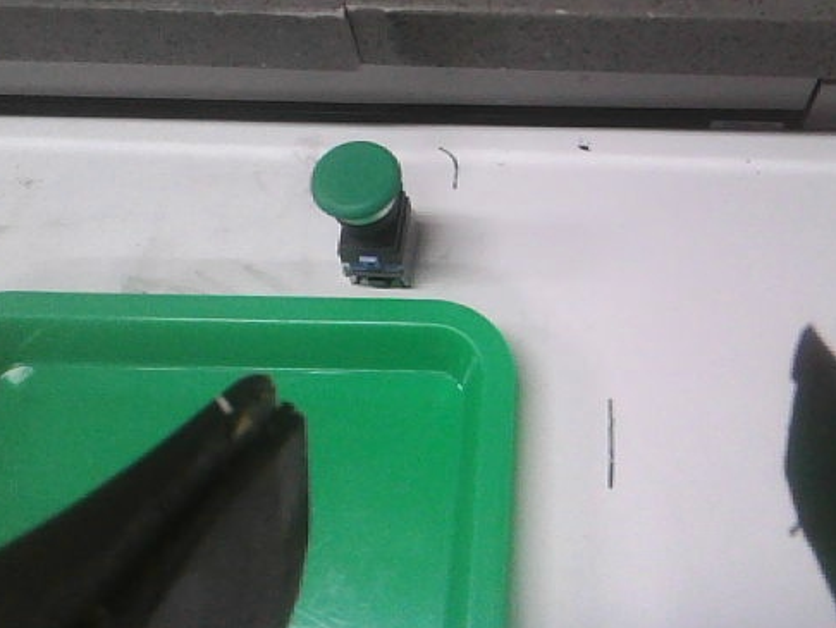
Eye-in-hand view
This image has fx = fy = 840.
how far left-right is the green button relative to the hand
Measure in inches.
2.9 to the left
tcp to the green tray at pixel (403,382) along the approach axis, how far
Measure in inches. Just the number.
9.1
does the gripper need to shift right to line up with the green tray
No.
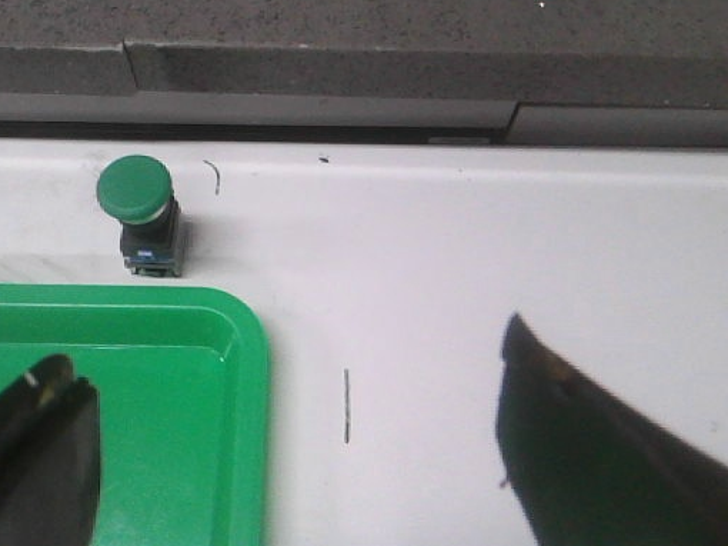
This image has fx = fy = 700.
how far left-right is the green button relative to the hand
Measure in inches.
3.0 to the left
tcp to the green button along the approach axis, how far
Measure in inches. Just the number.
9.3
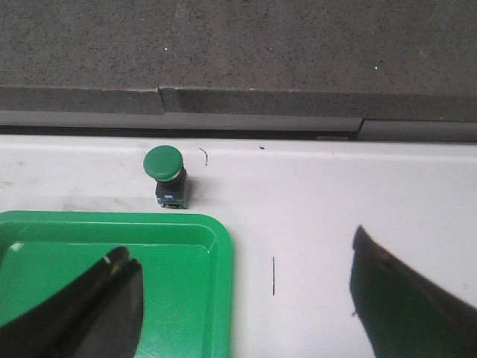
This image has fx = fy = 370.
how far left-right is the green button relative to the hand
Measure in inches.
3.0 to the left
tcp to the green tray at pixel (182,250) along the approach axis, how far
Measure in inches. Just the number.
9.1
